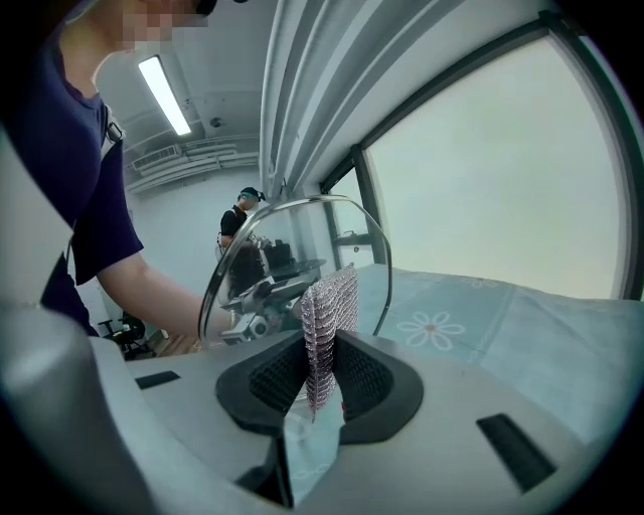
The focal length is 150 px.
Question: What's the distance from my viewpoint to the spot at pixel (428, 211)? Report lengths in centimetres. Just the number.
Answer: 87.5

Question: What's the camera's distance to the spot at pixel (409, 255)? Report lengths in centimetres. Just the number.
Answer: 112.5

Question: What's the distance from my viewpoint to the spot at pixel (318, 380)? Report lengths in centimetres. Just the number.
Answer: 9.0

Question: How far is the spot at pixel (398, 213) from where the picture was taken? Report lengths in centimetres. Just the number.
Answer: 112.2

